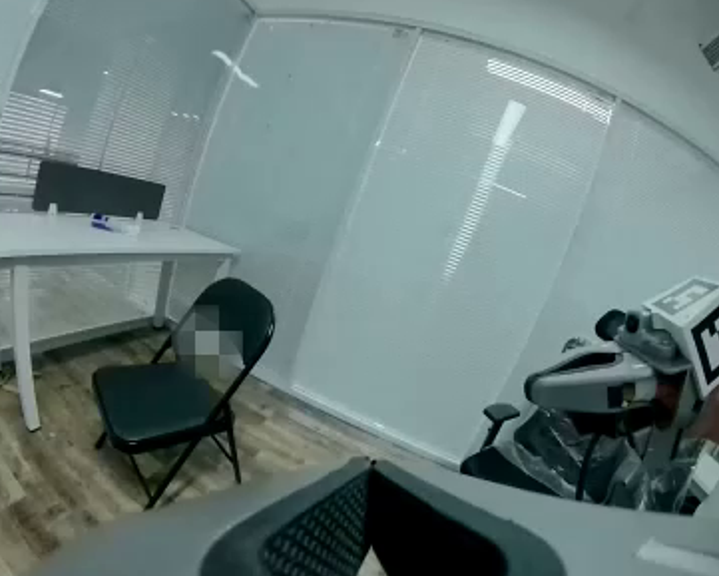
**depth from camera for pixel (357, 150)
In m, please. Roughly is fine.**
The depth is 1.61 metres.

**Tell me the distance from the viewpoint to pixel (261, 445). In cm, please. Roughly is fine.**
Close to 129 centimetres.

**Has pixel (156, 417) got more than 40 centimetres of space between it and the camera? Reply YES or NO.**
YES

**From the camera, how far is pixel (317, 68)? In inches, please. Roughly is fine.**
Roughly 64 inches from the viewpoint.

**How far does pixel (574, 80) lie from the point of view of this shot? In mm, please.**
It's roughly 1294 millimetres from the lens.

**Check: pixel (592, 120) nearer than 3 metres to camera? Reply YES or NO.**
YES

